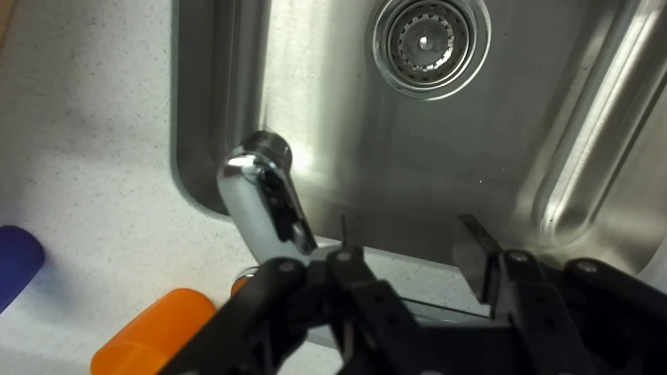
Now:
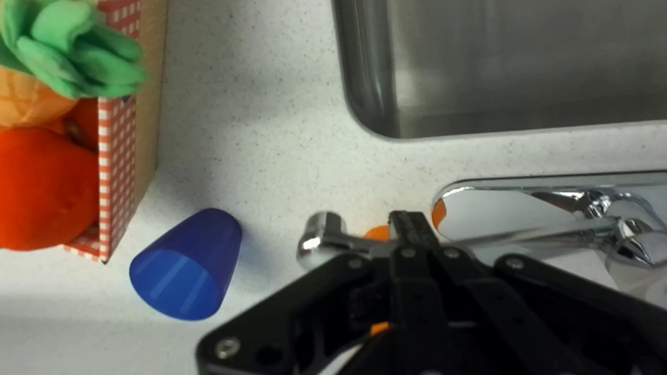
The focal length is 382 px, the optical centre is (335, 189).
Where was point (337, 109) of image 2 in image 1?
[161, 172]
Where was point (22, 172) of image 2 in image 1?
out of view
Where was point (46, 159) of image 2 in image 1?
out of view
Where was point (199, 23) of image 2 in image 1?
[39, 52]
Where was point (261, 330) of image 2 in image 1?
on the gripper
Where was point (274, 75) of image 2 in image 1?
[106, 123]
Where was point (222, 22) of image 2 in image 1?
[63, 59]
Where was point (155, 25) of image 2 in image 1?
out of view
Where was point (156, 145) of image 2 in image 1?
out of view
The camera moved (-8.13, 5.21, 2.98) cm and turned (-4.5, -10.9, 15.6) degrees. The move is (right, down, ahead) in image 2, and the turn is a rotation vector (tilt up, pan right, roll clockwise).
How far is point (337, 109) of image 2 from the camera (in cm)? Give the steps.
Match in image 1: (161, 172)
Lens distortion: small
With the camera's turn undone = (161, 172) rotated by (4.5, 10.9, -15.6) degrees = (239, 179)
Shift in x = 239 - 337 = -98 px
Pixels from centre = 239 - 335 = -96 px
Depth = (focal length × move right - pixels from centre × move ahead) / shift = (382 × (-8.13) - (-96) × 2.98) / (-98) = (-3105.66 - (-286.08)) / (-98) = -2819.58 / (-98) = 28.8 cm
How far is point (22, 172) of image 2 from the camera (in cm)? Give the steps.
Match in image 1: out of view, so can't triangulate
Depth ≈ 22.0 cm
